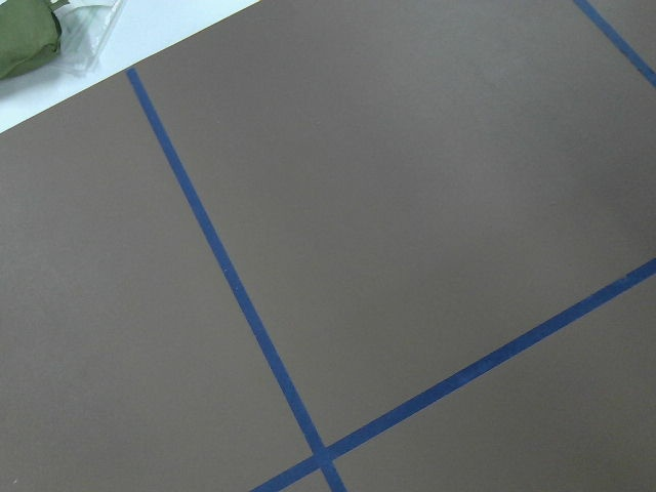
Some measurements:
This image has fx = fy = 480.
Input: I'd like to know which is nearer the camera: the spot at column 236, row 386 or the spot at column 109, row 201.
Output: the spot at column 236, row 386
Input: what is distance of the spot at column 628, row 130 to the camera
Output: 401 mm
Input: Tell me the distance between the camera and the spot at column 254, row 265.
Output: 398 mm
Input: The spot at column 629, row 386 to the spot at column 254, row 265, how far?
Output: 296 mm
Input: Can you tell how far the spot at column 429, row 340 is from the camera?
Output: 366 mm
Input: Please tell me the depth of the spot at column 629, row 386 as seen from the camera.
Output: 340 mm
